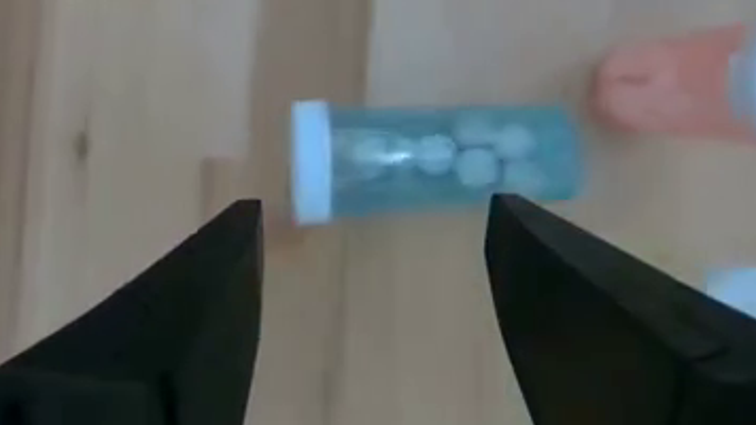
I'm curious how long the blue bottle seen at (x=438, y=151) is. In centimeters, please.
6.9 centimeters
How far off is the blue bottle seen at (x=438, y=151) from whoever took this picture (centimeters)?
15.6 centimeters
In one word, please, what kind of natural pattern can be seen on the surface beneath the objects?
Woodgrain
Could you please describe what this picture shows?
A translucent teal bottle with a white cap and round white pieces inside lies on a wooden surface between two dark gripper fingers, with a pinkish-orange object and a pale object at the right edge.
